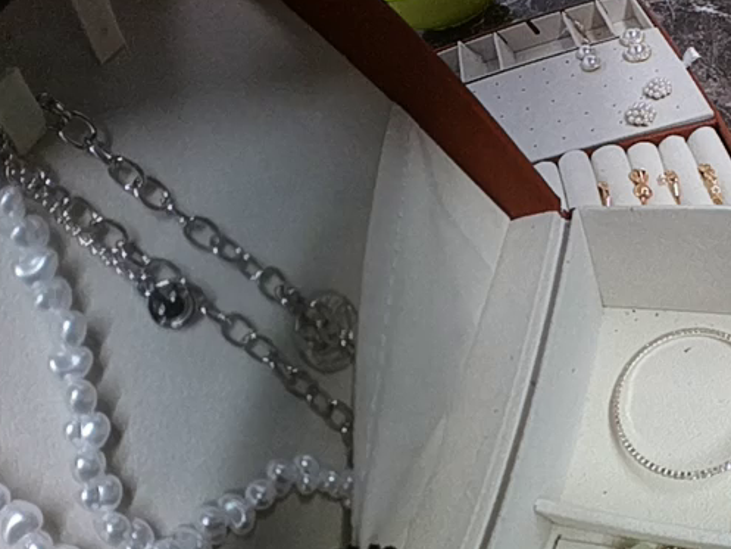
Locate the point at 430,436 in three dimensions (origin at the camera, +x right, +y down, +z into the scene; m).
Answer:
(0.015, 0.038, 0.114)

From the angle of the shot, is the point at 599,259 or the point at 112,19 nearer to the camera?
the point at 112,19

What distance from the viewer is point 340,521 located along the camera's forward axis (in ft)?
0.311

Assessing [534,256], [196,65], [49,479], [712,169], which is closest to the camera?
[49,479]

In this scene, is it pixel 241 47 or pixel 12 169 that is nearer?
pixel 12 169

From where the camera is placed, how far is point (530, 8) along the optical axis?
0.357m

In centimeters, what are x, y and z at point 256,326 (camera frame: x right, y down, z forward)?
(-2.0, 1.0, 9.3)

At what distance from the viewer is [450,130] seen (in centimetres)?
13.6

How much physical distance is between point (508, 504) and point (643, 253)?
0.093 m

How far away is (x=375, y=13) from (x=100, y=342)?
0.317 feet

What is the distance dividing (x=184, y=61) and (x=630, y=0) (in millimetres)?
300

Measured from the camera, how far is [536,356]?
0.127m

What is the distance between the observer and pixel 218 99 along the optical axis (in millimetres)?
97

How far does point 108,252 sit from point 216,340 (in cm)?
2.5

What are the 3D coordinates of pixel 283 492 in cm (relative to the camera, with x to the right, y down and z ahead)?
(-1.6, 4.1, 8.9)

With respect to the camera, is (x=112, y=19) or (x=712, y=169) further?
(x=712, y=169)

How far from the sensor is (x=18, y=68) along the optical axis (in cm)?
7.0

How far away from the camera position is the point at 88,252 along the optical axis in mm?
75

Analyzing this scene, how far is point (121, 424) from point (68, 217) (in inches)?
1.40

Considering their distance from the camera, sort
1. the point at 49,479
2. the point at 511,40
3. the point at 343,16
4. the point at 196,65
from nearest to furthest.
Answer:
1. the point at 49,479
2. the point at 196,65
3. the point at 343,16
4. the point at 511,40

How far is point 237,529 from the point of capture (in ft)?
0.265

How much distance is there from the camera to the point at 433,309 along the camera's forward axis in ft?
0.404

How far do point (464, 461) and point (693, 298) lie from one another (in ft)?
0.357
